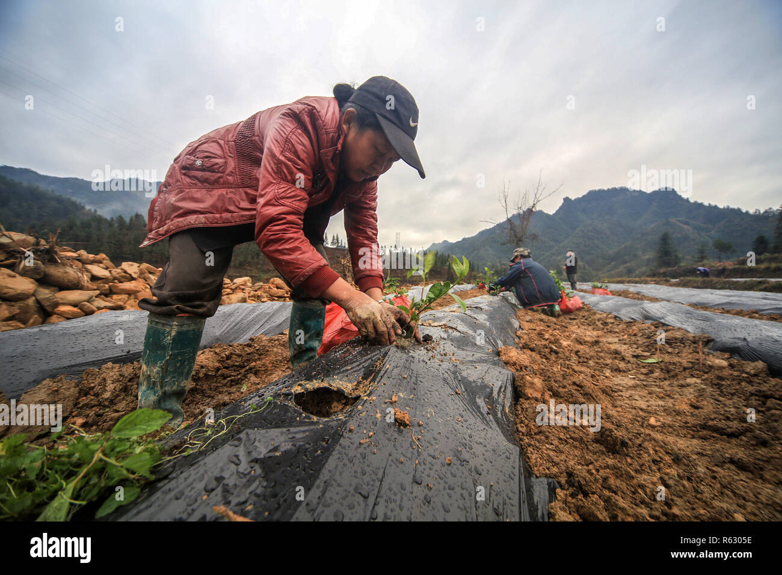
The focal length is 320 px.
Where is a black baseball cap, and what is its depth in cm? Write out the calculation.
Pixel: (393, 115)
Endpoints: (370, 77), (425, 176)
Apparent span = √((425 - 370)² + (176 - 77)²) = 113 px
Physical span ≈ 27.5 cm
Depth = focal length × physical span / apparent span = 320 × 27.5 / 113 = 77.9 cm
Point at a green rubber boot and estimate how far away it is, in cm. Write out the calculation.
Pixel: (169, 362)
Endpoints: (167, 423), (177, 316)
Apparent span = √((177 - 167)² + (423 - 316)²) = 107 px
Physical span ≈ 24.6 cm
Depth = focal length × physical span / apparent span = 320 × 24.6 / 107 = 73.6 cm
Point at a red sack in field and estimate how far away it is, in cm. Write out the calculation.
Pixel: (343, 325)
Endpoints: (317, 350), (406, 296)
Apparent span = √((406 - 317)² + (350 - 296)²) = 104 px
Physical span ≈ 32.1 cm
Depth = focal length × physical span / apparent span = 320 × 32.1 / 104 = 98.8 cm
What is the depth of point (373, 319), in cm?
66.9
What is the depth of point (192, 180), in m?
0.768
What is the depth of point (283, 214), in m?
0.680
